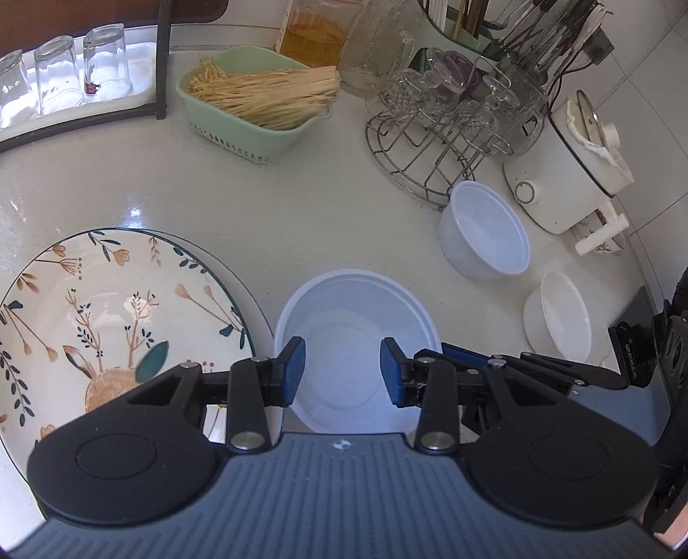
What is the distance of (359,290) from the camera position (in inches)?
8.78

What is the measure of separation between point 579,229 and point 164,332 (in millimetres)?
646

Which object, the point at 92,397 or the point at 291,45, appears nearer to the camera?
the point at 92,397

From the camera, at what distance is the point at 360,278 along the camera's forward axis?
0.710 feet

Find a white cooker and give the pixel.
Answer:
[567,172]

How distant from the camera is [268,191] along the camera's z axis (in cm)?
28.5

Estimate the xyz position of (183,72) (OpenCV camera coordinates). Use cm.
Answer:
(-20.7, -25.7, 32.3)

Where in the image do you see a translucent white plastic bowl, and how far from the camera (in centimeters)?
(344, 331), 23.3 centimeters

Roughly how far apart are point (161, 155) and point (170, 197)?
0.181 feet

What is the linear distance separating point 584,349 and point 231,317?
38.4 cm

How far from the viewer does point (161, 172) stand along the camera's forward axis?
251mm

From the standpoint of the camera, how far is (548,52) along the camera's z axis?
0.402m

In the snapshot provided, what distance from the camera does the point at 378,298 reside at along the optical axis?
0.748ft

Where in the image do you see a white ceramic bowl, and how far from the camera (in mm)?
(559,318), 353 mm

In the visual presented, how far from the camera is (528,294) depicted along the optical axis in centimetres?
36.3

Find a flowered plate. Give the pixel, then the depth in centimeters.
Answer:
[107, 309], 16.4 centimeters

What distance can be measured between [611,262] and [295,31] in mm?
776

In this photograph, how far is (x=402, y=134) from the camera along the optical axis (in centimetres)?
40.5

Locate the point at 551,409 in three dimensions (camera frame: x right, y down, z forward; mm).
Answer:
(52, 35, 63)

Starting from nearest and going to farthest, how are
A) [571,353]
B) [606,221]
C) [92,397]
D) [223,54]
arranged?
[92,397] < [223,54] < [571,353] < [606,221]

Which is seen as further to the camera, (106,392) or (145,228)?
(145,228)
